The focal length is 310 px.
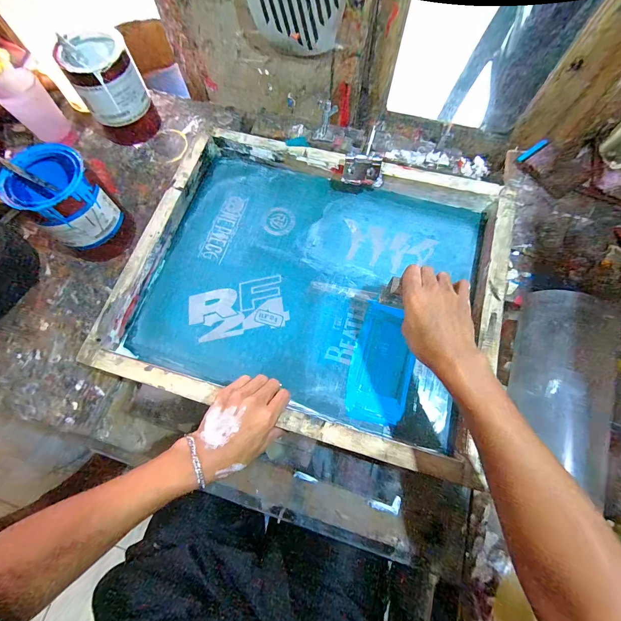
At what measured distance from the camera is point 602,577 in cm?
21.9

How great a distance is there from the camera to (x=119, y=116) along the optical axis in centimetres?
54.7

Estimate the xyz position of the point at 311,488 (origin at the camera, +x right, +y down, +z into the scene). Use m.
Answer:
(0.001, 0.236, 0.411)

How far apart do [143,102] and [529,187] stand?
721 millimetres

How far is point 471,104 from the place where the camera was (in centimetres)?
122.0

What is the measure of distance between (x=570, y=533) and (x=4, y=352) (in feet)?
2.332

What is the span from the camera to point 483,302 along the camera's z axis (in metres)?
0.450

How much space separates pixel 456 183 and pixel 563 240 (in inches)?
7.93

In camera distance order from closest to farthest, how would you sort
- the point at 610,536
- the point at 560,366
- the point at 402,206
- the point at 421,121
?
1. the point at 610,536
2. the point at 560,366
3. the point at 402,206
4. the point at 421,121

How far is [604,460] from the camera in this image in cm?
34.8

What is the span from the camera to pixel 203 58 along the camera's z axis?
2.097ft

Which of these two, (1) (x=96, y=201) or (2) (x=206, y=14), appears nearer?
(1) (x=96, y=201)

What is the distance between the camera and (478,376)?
1.047 ft

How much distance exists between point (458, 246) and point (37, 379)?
0.680m

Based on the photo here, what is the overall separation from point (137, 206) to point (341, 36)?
1.518ft

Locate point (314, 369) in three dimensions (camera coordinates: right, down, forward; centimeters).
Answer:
(0.6, 8.6, 44.9)

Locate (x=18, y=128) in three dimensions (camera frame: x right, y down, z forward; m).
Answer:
(-0.553, -0.344, 0.581)

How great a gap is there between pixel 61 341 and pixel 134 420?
17.3 cm

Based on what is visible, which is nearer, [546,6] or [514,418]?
[514,418]

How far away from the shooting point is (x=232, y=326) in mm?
476

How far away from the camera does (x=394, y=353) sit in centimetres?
45.4

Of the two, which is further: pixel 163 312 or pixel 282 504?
pixel 163 312

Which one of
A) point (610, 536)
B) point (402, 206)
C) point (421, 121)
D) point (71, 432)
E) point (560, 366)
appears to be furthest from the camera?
point (421, 121)
